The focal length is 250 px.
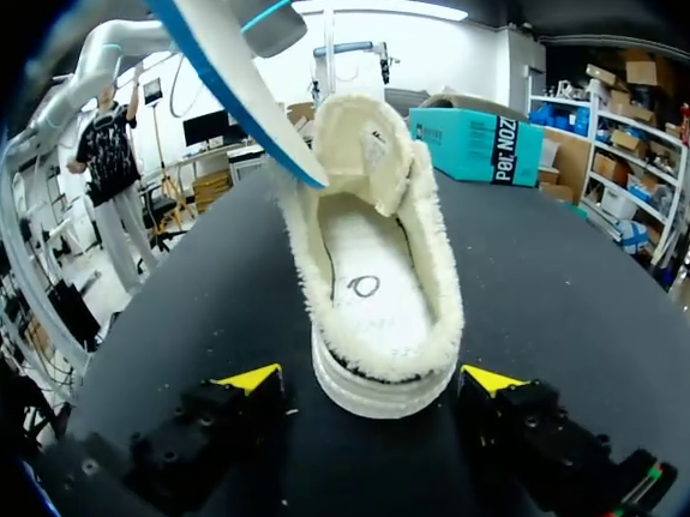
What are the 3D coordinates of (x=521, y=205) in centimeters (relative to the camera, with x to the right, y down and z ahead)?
(29.1, -9.4, 34.0)

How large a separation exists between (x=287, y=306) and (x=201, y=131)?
328.9 centimetres

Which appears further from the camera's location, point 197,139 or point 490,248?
point 197,139

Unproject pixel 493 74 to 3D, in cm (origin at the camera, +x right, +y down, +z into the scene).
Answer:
(218.7, -292.1, 261.1)

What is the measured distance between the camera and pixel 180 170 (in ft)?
9.029

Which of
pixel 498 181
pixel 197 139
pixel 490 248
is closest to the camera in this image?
pixel 490 248

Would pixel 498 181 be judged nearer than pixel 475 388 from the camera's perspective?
No

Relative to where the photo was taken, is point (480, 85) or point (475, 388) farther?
point (480, 85)

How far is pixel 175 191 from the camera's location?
7.832 ft

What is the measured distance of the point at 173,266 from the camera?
24.5 cm

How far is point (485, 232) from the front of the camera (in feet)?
0.850

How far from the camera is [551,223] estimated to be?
11.19 inches

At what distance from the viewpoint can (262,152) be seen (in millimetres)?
1302

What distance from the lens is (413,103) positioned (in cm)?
261.6

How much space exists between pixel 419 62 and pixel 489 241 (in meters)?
3.627

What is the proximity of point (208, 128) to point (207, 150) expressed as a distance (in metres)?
0.281

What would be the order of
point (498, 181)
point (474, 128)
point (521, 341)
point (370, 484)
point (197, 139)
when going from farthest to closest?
1. point (197, 139)
2. point (498, 181)
3. point (474, 128)
4. point (521, 341)
5. point (370, 484)

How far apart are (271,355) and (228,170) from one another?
317.9 centimetres

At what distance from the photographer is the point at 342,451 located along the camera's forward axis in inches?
3.61

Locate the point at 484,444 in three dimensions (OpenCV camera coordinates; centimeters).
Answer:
(4.5, 6.2, 5.7)

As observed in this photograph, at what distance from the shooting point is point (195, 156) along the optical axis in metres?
2.409

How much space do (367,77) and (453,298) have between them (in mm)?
3130

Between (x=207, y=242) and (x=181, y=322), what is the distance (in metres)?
0.142
